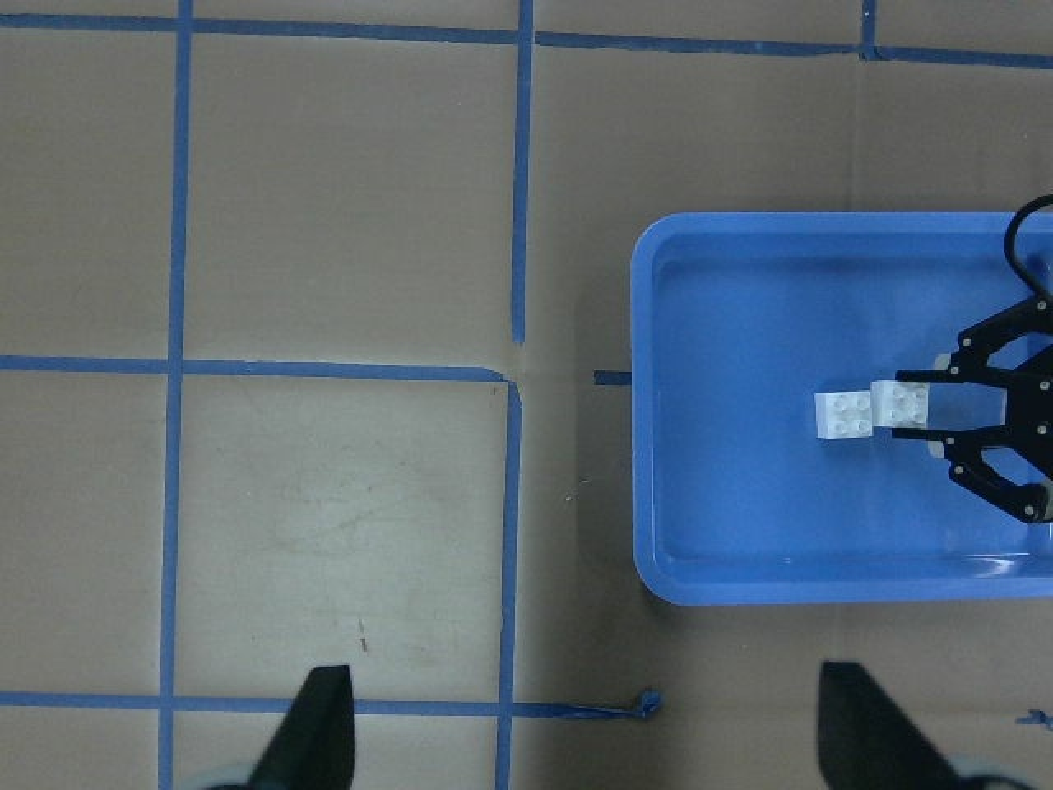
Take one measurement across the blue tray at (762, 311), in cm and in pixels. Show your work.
Real size ≈ 26.4 cm
Edge pixels: (839, 214), (844, 601)
Apparent size = √((844 − 839)² + (601 − 214)²) = 387 px
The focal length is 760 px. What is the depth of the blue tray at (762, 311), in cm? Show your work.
Depth = focal length × real size / apparent size = 760 × 26.4 / 387 = 51.8 cm
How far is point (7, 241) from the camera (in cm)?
53.9
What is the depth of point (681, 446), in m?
0.55
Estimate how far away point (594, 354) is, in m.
0.55
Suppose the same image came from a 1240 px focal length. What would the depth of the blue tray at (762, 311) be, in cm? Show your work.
Depth = focal length × real size / apparent size = 1240 × 26.4 / 387 = 84.6 cm
